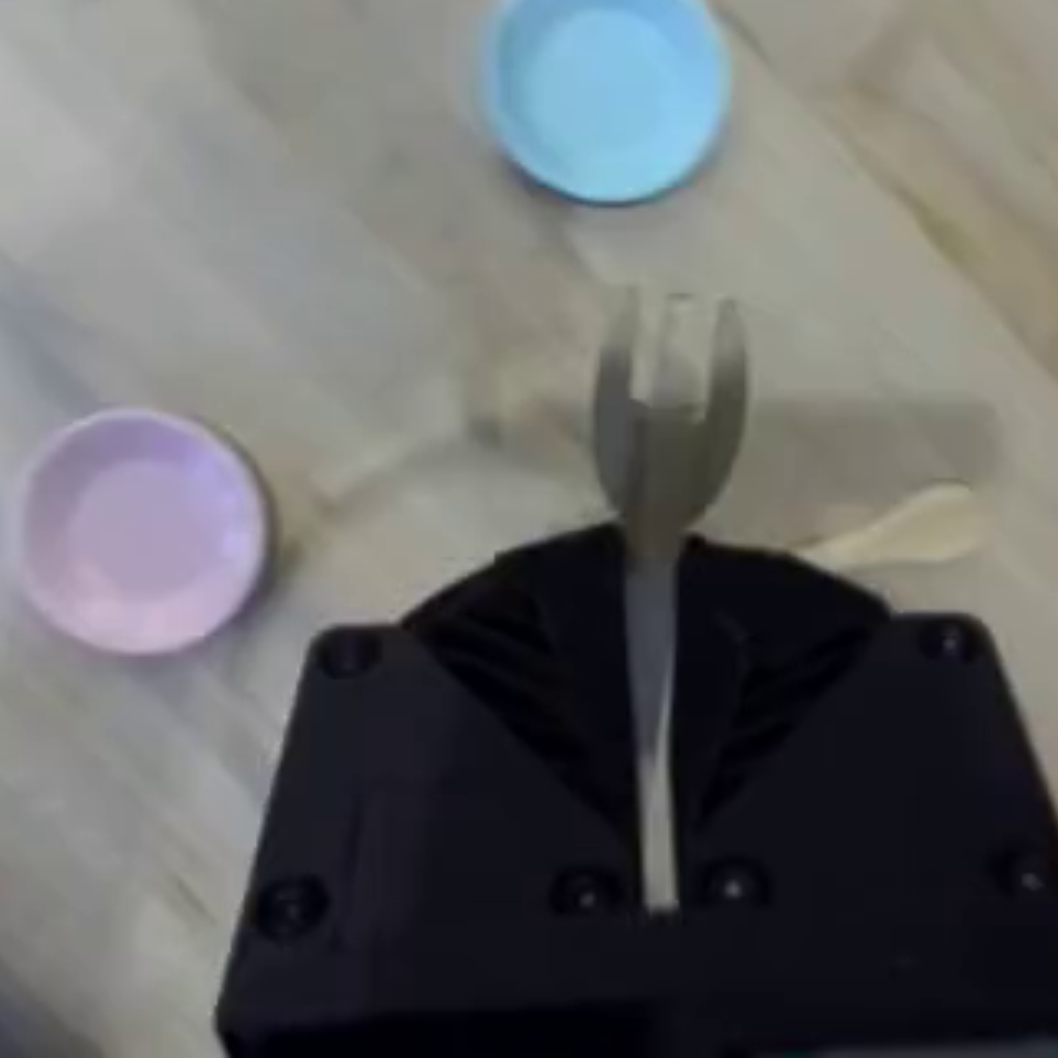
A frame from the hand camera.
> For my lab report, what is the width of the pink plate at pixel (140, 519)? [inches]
3.1 inches
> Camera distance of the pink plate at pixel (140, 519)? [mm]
391 millimeters
